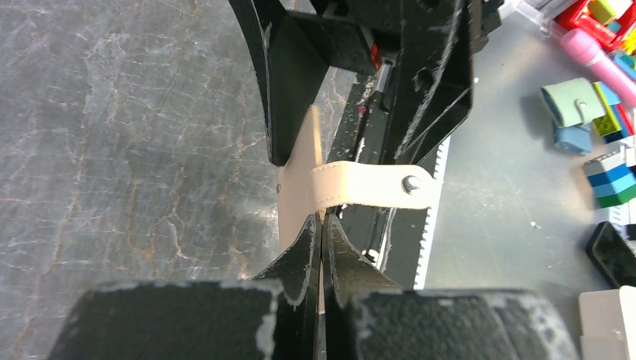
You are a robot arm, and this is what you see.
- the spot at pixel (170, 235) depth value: 328 millimeters
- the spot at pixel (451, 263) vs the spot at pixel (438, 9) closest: the spot at pixel (438, 9)
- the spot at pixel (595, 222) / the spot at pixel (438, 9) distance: 604 millimeters
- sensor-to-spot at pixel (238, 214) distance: 354 millimeters
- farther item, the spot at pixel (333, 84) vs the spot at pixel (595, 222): the spot at pixel (595, 222)
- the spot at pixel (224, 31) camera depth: 407 millimeters
